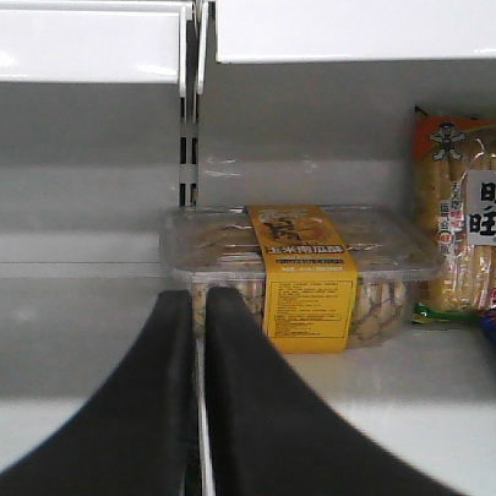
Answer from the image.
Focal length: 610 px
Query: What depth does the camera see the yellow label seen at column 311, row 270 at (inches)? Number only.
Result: 19.2
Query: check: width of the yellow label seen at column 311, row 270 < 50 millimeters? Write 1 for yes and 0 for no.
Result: 0
